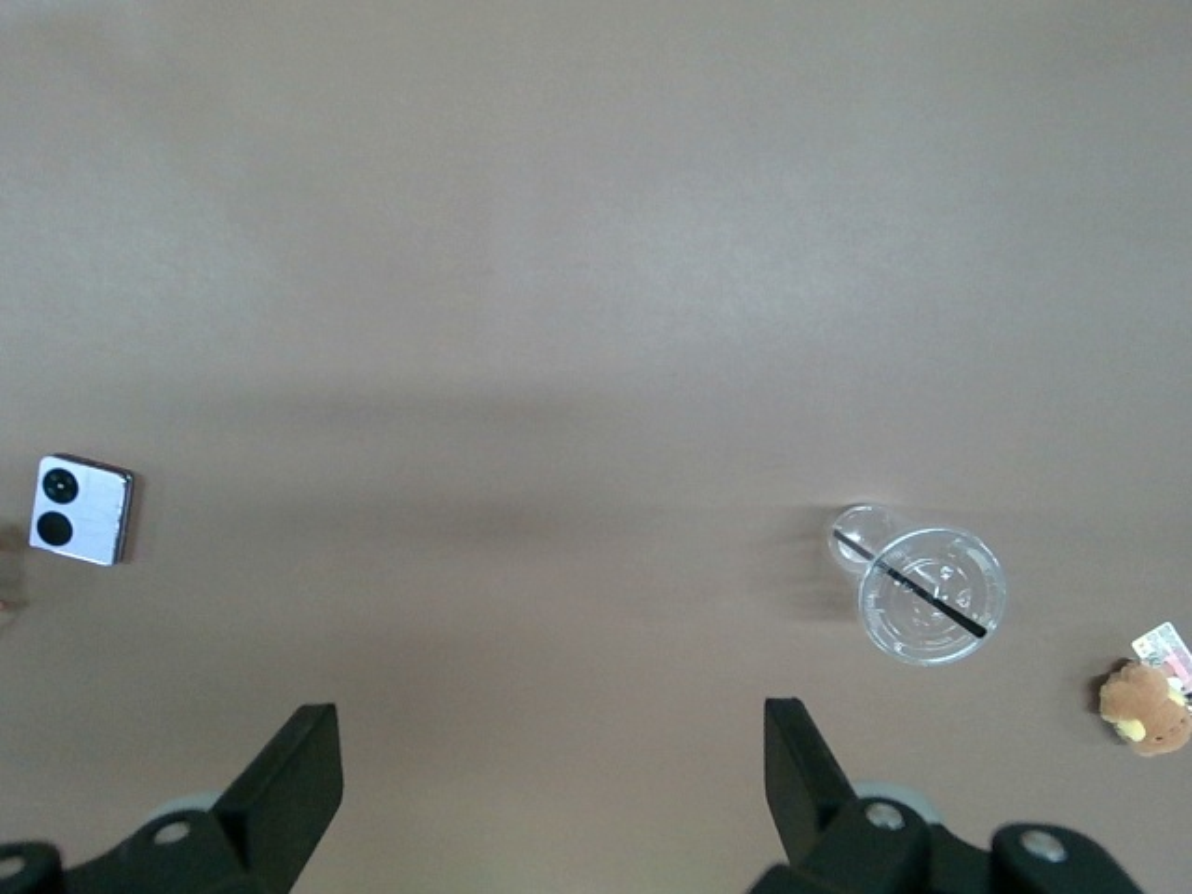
Prompt: Would a gripper moving from the plastic cup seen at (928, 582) to the orange-brown plush need to go rightward in the frame?
A. no
B. yes
Response: B.

Prompt: From this camera angle, which side of the plastic cup should you avoid searching to find the orange-brown plush: left or right?
A. right
B. left
Response: B.

